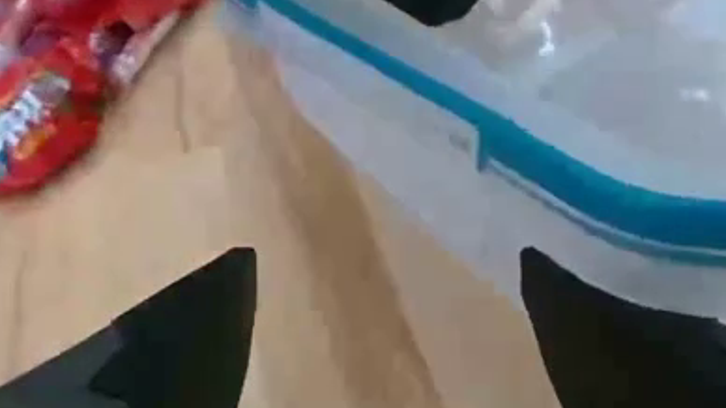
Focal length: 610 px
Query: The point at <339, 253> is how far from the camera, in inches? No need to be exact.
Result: 8 inches from the camera.
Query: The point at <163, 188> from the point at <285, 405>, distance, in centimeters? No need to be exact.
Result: approx 11 centimeters
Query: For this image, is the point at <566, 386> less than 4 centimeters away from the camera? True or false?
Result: False.
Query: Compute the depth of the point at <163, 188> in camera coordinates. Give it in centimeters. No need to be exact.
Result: It's about 23 centimeters away.
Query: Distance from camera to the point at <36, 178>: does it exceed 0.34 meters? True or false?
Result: False.
